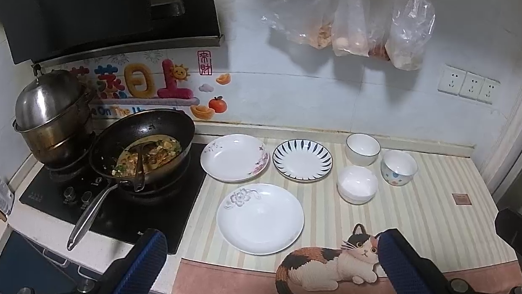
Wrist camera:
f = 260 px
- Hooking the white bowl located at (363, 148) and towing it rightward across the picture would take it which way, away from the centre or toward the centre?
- away from the centre
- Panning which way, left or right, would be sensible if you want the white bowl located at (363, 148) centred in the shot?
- right
